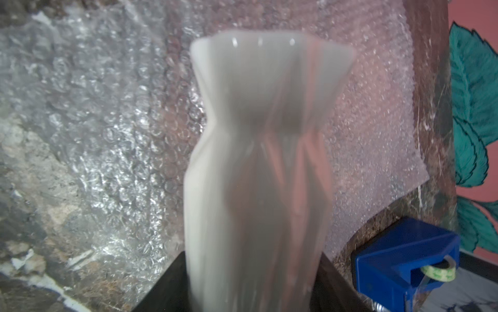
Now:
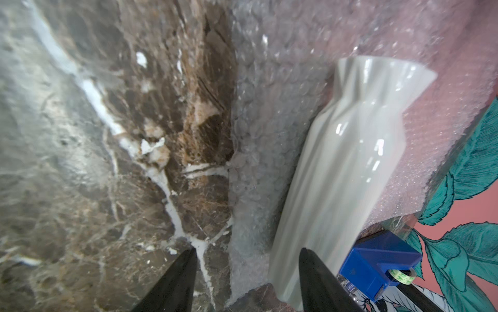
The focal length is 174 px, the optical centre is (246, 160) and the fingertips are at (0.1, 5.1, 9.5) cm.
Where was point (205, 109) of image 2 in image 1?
[60, 210]
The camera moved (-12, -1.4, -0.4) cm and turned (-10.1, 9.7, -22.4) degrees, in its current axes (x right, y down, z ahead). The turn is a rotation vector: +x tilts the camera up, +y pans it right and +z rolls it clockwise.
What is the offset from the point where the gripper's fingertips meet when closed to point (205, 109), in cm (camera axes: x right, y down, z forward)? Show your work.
Same point in image 1: (60, 210)
Lens distortion: small
Without the rotation = (60, 210) rotated by (10.1, -9.7, 22.4) degrees = (-19, 88)
Parallax in x = -19 - 205 = -224 px
Pixels from centre = -19 - 246 = -265 px
Depth = (focal length × move right - pixels from centre × move ahead) / parallax = (174 × (-12) - (-265) × (-0.4)) / (-224) = (-2088 - 106) / (-224) = -2194 / (-224) = 9.8 cm
Right of the camera ≈ -2.3 cm
Down from the camera ≈ -2.7 cm
From the fingertips = (right, down, depth) - fingertips = (-2.3, -2.7, 9.8) - (0.1, 5.1, 9.5) = (-2.4, -7.8, 0.3) cm
Between the fingers? no
